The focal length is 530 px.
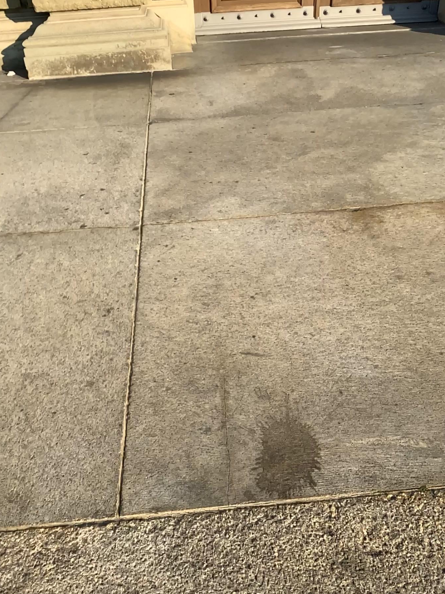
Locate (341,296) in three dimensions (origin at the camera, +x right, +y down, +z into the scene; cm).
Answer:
(41, 0, 183)

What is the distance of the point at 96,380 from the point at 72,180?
1.52 meters

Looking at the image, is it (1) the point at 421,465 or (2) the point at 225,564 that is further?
(1) the point at 421,465

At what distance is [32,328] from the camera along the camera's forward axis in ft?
5.74

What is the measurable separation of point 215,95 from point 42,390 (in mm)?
3035

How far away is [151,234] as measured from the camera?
2234 millimetres

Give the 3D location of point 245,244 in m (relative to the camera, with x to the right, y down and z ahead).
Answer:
(0.09, -0.21, 2.14)

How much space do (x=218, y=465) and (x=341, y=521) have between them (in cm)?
31

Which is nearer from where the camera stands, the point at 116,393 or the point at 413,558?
the point at 413,558

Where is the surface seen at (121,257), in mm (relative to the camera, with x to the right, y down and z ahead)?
(-404, -161, 2098)

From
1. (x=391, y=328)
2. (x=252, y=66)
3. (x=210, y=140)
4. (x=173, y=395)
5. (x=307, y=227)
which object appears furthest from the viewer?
(x=252, y=66)

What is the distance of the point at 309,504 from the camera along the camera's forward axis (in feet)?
3.89

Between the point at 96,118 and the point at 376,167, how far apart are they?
1.96 m

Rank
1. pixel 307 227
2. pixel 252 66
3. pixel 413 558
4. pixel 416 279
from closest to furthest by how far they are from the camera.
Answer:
pixel 413 558, pixel 416 279, pixel 307 227, pixel 252 66

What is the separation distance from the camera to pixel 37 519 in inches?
46.5

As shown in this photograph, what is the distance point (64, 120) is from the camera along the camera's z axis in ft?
11.7

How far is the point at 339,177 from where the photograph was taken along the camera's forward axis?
2616 millimetres

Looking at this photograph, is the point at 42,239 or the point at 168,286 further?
the point at 42,239

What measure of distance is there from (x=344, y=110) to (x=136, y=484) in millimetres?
3004

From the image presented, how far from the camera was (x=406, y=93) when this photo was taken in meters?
3.80

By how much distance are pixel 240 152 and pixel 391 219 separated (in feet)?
3.42

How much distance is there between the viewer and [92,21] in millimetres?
4365

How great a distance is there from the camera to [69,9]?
171 inches
